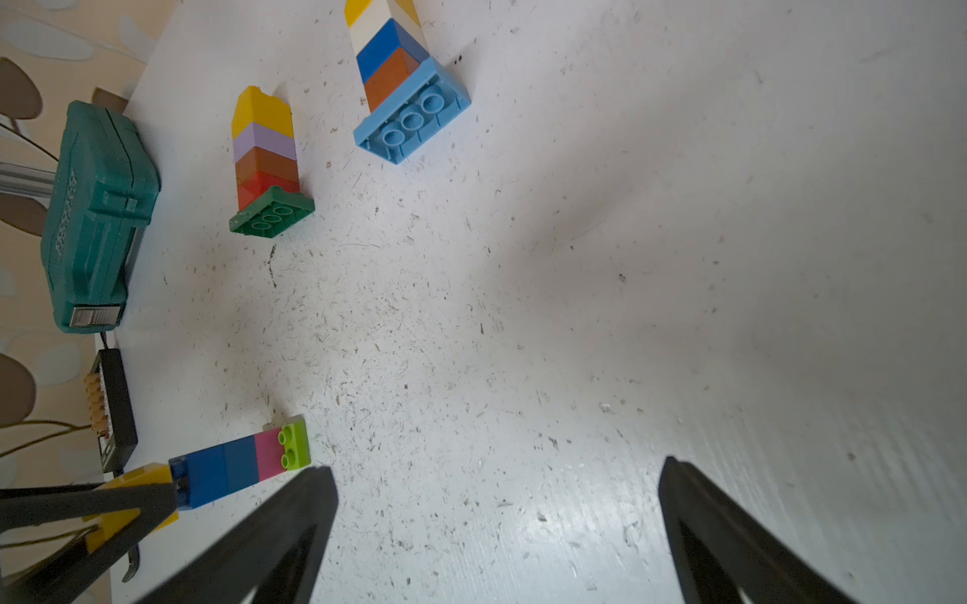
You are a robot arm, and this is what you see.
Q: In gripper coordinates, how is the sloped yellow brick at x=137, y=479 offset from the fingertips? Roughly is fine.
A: 0.21 m left, then 0.09 m down, then 0.07 m forward
